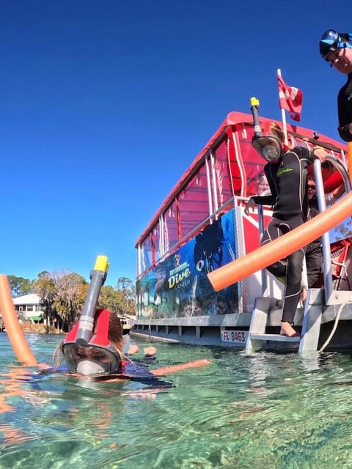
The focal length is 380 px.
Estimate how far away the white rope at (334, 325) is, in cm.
290.8
